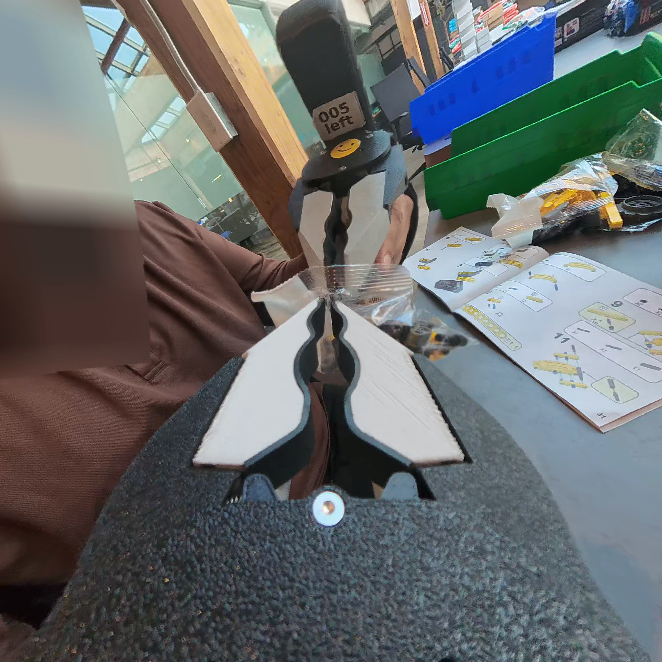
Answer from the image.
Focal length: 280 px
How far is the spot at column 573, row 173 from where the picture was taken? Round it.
0.31 m

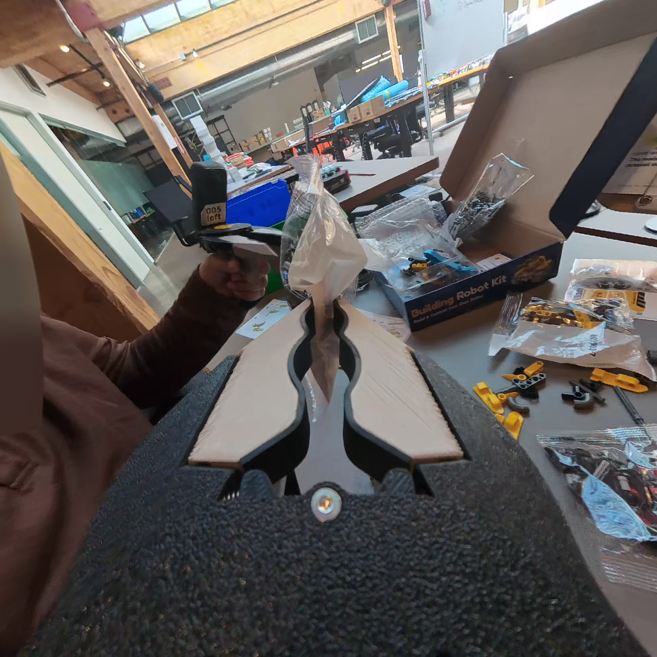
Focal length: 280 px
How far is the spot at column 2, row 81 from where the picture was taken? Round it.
3.45 m

